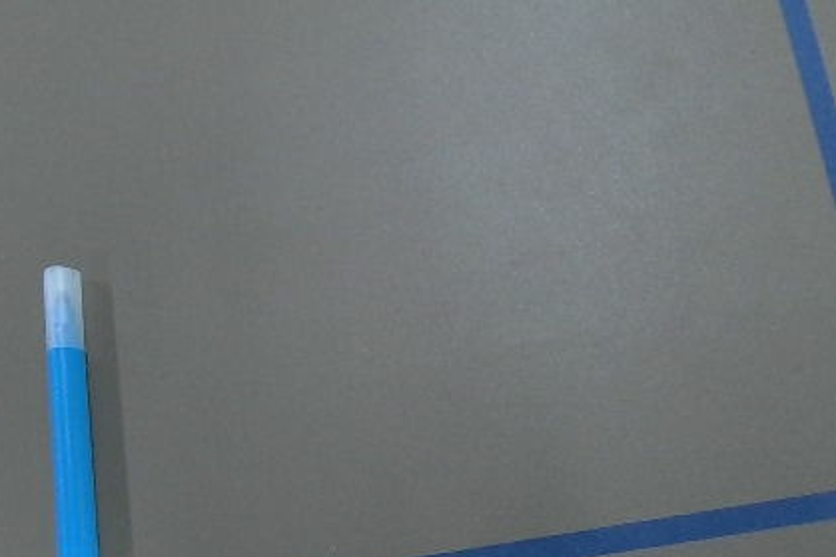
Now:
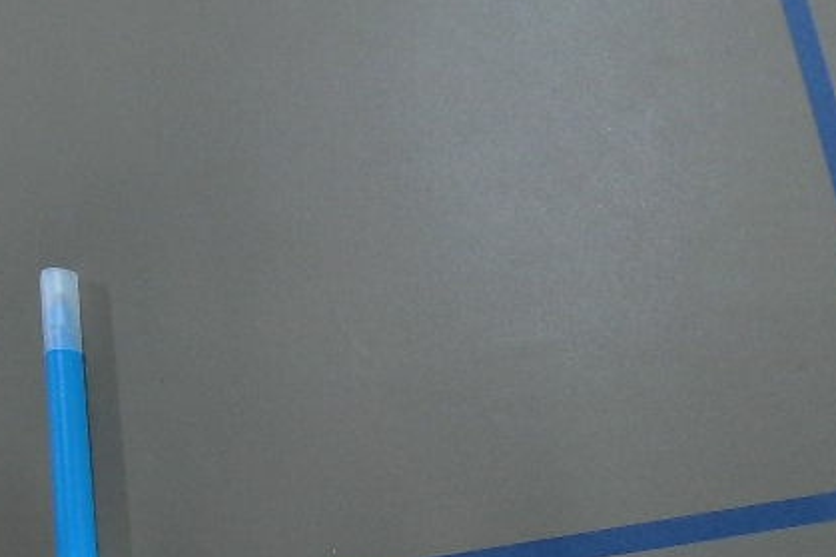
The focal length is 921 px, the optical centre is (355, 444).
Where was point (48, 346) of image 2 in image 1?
[51, 344]
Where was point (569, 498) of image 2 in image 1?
[567, 496]
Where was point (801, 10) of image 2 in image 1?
[799, 13]
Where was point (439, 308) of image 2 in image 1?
[439, 307]
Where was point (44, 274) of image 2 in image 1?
[47, 272]
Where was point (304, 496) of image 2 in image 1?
[304, 493]
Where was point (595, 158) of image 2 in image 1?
[594, 159]
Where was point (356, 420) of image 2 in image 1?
[355, 418]
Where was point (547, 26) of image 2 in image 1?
[548, 28]
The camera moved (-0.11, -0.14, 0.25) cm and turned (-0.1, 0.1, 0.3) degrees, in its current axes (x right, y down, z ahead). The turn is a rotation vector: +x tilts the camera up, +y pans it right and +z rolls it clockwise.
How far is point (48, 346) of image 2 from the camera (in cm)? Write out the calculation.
Match in image 1: (51, 344)
Lens distortion: small
Corrected for the turn = (51, 344) rotated by (0.1, -0.1, -0.3) degrees = (49, 344)
Shift in y = 344 - 346 = -2 px, too small to triangulate
Estimated depth ~ 37.1 cm
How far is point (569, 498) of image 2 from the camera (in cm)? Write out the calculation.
Match in image 1: (567, 496)
Lens distortion: small
Corrected for the turn = (567, 496) rotated by (0.1, -0.1, -0.3) degrees = (566, 493)
Shift in y = 493 - 498 = -5 px, too small to triangulate
Estimated depth ~ 34.2 cm
